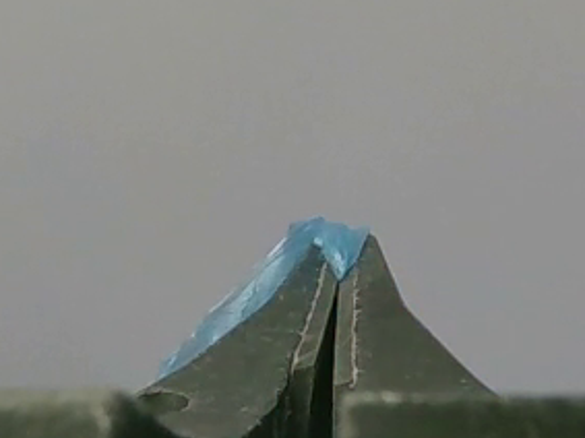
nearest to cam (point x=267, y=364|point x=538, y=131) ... Point x=267, y=364
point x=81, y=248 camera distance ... 505 millimeters
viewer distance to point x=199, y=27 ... 468 millimeters
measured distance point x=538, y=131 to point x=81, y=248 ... 279 millimeters
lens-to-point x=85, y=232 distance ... 503 millimeters
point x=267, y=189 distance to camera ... 481 millimeters
